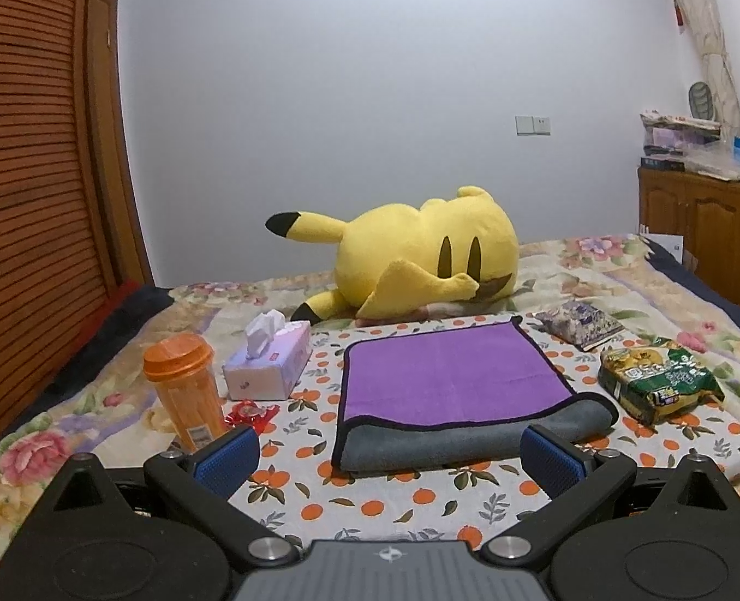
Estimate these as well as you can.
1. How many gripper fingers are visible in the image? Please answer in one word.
Two
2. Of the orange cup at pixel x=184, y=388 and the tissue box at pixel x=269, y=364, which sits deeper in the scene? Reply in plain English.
The tissue box, it's more distant.
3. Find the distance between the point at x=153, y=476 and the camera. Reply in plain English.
8.0 centimetres or so.
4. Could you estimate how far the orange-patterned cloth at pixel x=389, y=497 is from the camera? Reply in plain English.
34.9 centimetres or so.
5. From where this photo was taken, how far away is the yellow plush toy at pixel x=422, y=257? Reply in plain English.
I'd estimate 80.3 centimetres.
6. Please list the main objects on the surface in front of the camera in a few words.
Yellow plush toy, purple and grey cloth, tissue box, orange bottle, red wrapper, green bag, purple patterned packet
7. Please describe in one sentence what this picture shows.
A robot gripper faces a bed with floral bedding, on which a large yellow plush toy, a purple and grey cloth, a tissue box, an orange bottle and some packets are laid out.
